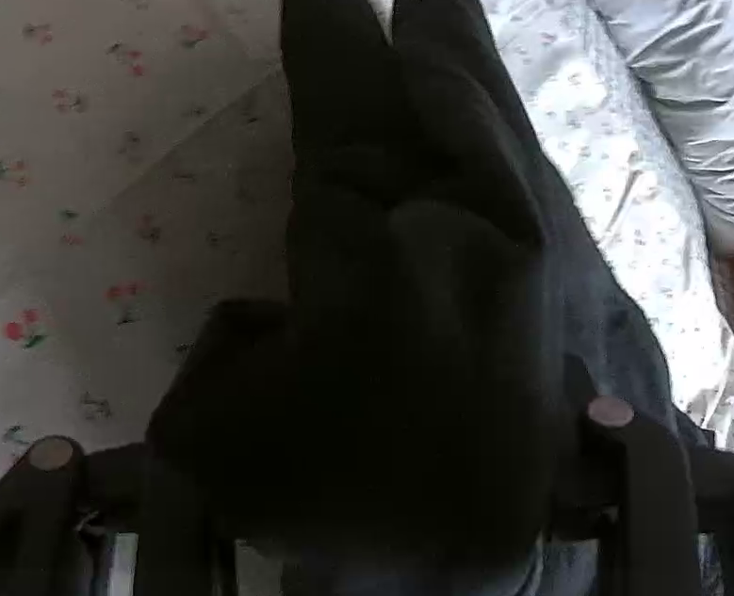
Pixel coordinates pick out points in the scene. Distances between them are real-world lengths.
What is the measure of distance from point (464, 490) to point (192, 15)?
8.72 inches

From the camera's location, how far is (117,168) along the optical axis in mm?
187

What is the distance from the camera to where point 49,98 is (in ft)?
0.559

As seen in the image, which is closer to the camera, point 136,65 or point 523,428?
point 523,428

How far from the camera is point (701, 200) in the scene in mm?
804

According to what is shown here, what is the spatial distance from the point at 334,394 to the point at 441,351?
0.055 ft

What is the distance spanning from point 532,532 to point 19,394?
0.489 ft

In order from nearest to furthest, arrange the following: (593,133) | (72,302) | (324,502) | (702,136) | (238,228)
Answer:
(324,502) → (72,302) → (238,228) → (593,133) → (702,136)

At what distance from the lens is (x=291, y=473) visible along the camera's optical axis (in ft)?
0.256

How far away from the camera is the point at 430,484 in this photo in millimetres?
76

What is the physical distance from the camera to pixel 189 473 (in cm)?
7.8

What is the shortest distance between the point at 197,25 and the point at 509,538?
22.7 cm

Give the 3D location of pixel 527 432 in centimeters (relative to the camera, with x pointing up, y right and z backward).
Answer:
(-2.0, 2.2, -7.9)

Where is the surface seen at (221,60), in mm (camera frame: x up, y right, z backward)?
(98, -64, -226)

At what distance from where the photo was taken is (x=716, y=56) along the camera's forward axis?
0.619 meters

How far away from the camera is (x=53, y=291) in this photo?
0.165 m

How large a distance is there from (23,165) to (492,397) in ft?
0.532

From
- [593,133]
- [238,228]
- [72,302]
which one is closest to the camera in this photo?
[72,302]

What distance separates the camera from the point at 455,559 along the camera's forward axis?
2.89 inches

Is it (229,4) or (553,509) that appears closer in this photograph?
(553,509)

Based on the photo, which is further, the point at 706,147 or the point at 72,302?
the point at 706,147

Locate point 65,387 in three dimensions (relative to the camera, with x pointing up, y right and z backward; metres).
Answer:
(-0.032, -0.094, -0.163)

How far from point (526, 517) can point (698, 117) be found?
0.816 meters
